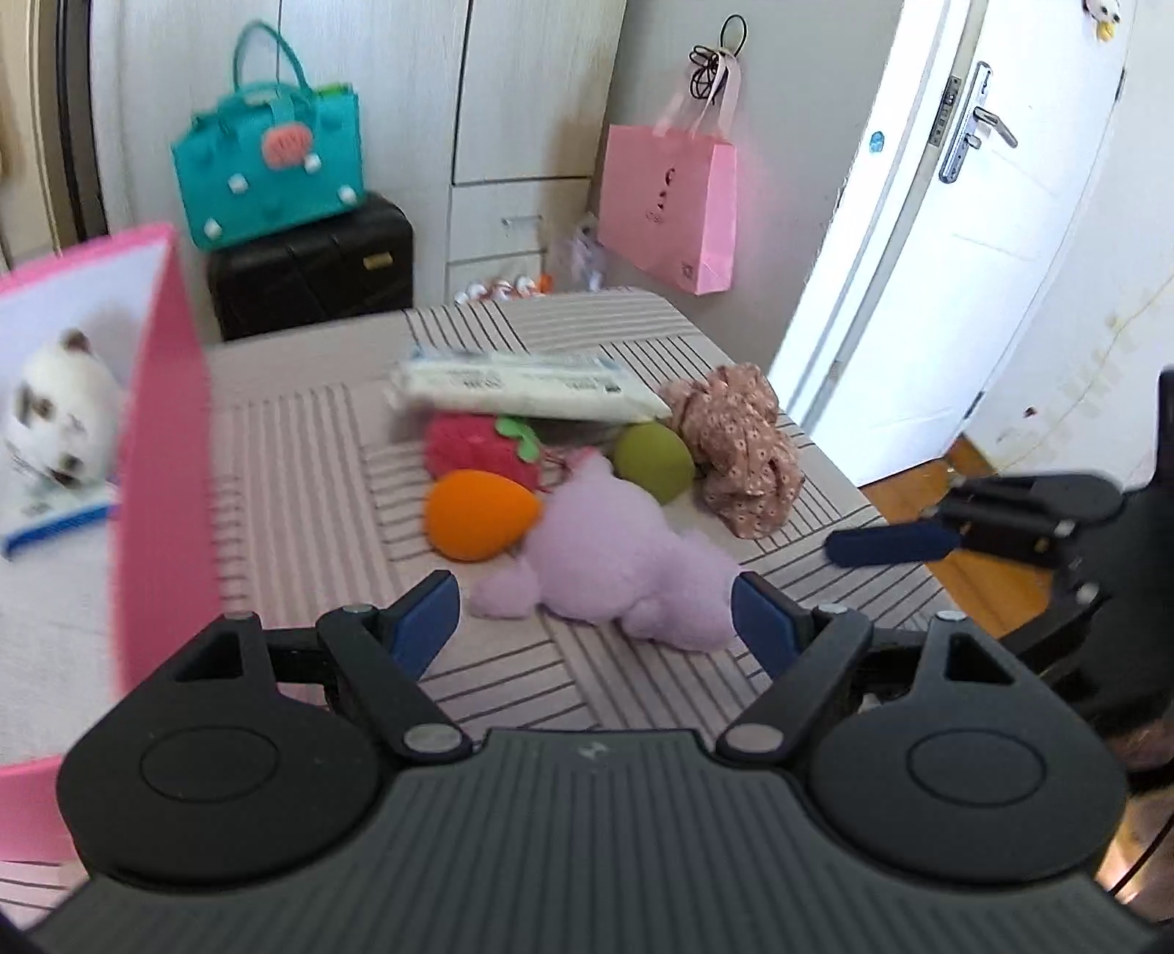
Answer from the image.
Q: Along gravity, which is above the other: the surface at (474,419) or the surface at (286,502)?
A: the surface at (474,419)
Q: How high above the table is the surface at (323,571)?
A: 0.0 centimetres
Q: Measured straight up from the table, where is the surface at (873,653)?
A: 13.4 centimetres
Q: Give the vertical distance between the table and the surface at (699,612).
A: 2.5 centimetres
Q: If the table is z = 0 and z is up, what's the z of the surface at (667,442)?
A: 3.6 centimetres
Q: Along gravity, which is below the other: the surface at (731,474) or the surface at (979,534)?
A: the surface at (731,474)
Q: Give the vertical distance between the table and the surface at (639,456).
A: 2.9 centimetres
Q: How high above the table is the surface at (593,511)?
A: 3.7 centimetres
